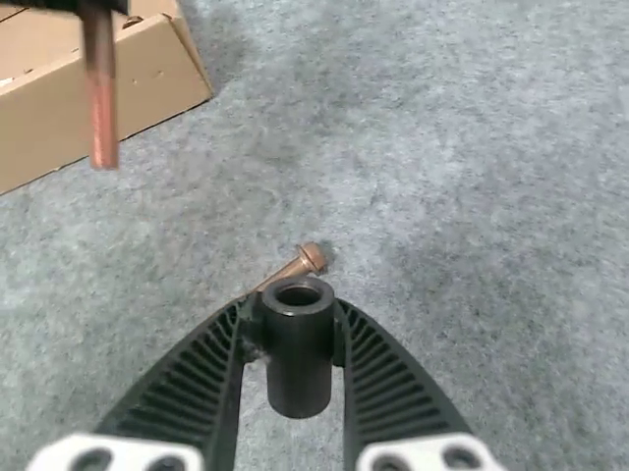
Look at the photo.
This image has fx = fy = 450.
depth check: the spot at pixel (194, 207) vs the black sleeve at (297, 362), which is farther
spot at pixel (194, 207)
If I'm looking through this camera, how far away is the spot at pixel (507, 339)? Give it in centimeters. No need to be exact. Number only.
21
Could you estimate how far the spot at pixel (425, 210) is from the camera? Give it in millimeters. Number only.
244
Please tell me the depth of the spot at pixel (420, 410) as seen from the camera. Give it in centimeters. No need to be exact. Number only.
9
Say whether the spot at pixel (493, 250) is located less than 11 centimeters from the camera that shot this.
no
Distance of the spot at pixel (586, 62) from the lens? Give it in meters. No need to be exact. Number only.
0.26
